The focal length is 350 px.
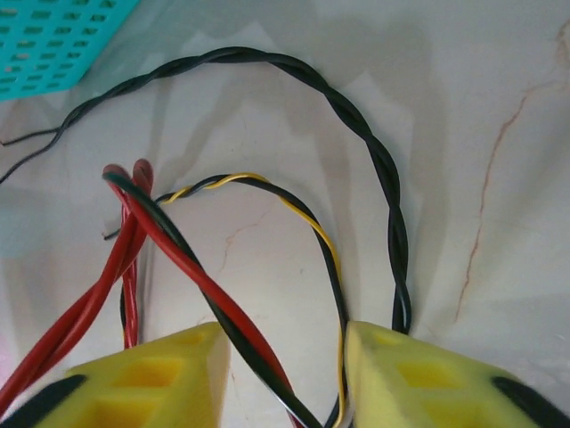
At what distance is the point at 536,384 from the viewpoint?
10.5 cm

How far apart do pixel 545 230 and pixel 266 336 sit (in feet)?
0.393

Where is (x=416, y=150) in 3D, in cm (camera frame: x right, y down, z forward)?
(4.3, -2.1, 11.3)

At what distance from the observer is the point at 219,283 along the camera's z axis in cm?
18.0

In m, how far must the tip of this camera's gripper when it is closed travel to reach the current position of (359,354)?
0.021

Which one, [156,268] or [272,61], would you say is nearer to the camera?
[272,61]

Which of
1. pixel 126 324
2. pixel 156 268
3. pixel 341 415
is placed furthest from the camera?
pixel 126 324

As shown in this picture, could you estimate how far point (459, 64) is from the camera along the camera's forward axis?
4.02 inches

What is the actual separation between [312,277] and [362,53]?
0.086 m

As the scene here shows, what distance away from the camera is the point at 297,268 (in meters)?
0.149

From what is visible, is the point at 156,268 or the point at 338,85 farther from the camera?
the point at 156,268

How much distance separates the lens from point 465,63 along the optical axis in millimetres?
101

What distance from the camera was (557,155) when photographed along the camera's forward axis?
0.304ft

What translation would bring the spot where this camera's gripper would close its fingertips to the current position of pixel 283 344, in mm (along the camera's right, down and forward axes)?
(-1, 27, 67)

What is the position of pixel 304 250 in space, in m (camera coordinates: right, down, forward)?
(0.009, 0.015, 0.145)

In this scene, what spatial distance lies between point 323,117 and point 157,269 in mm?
140

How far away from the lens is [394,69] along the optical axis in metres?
0.113

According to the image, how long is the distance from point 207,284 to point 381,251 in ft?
0.220

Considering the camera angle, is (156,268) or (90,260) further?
(90,260)

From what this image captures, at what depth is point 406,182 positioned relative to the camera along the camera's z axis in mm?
117

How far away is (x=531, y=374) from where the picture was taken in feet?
0.345

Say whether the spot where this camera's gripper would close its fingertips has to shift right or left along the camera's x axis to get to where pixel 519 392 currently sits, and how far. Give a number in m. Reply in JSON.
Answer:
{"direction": "right", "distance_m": 0.039}

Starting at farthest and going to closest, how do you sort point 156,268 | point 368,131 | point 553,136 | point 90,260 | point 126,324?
1. point 90,260
2. point 126,324
3. point 156,268
4. point 368,131
5. point 553,136

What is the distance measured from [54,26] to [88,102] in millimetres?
71

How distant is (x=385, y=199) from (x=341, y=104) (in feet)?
0.119

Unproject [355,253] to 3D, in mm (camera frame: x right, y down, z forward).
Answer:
(27, 15, 132)

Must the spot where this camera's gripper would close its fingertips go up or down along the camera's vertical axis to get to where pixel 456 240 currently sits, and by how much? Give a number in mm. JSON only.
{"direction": "up", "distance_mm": 25}
